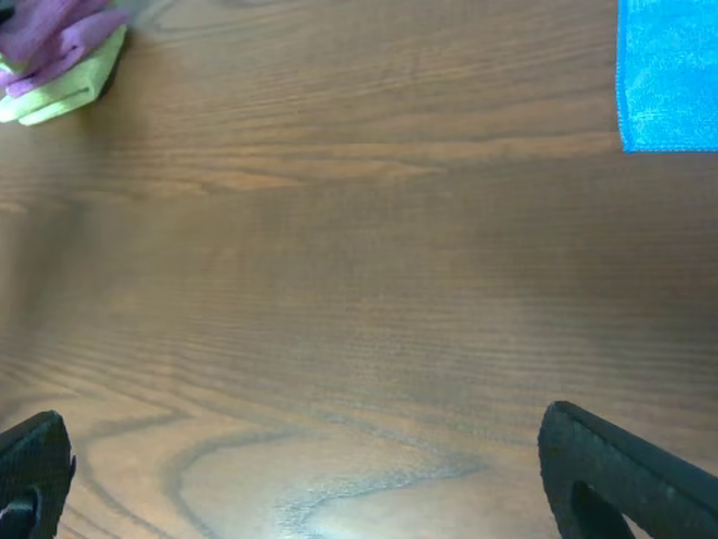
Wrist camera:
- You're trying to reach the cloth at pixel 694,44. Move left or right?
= right
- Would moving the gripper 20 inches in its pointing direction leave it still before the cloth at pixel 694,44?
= No.
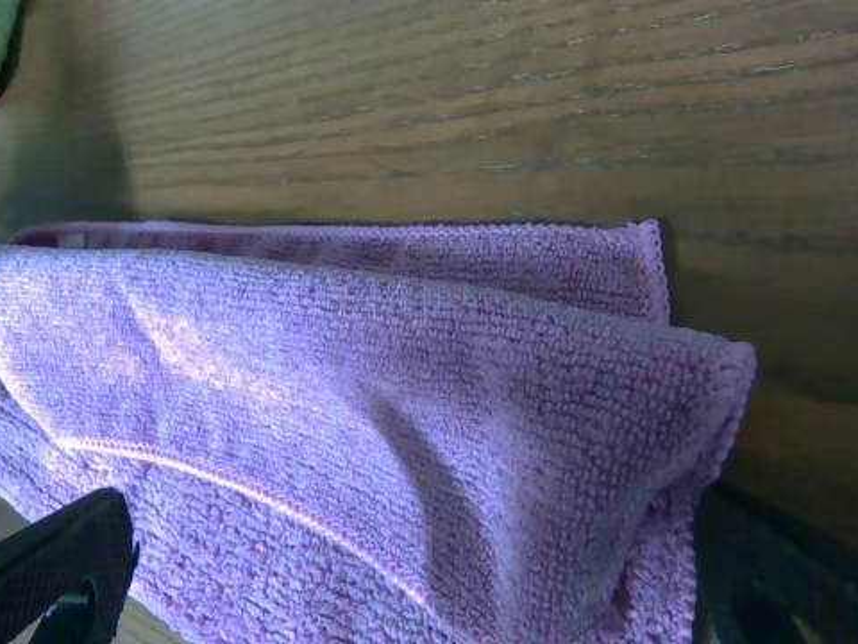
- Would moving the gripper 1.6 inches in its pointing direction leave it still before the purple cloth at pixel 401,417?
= No.
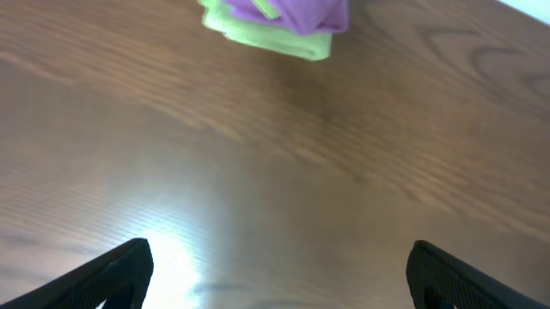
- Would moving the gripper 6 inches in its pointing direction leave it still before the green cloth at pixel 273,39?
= Yes.
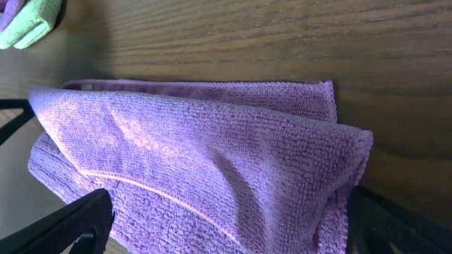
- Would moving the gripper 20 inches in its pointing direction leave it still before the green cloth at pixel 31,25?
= No.
